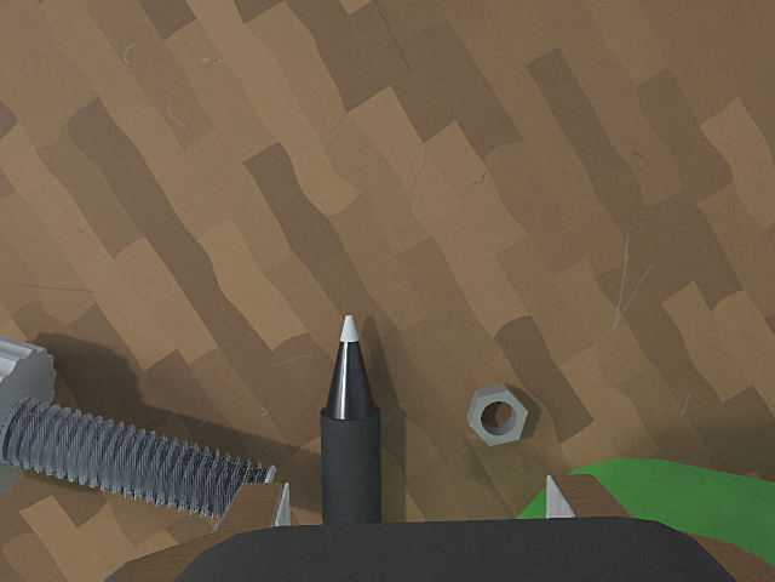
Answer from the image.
Question: How far does the marker at pixel (350, 440) sit to either side of the jaws?
Answer: 0.6 inches to the left.

Question: how much do we translate the arm in the plane perpendicular to the gripper's axis to target pixel (130, 23)
Answer: 3.1 inches to the left, 4.4 inches up.

Question: How far ahead, along the approach direction, is the nut at pixel (501, 431) from the gripper fingers?
Answer: 3.0 inches.

Question: How far away along the pointing direction is the bolt at pixel (104, 445) from the gripper fingertips?
Answer: 2.1 inches.

Question: Would the marker at pixel (350, 440) remain out ahead of the end effector after it moves 4 inches forward?
Answer: No.

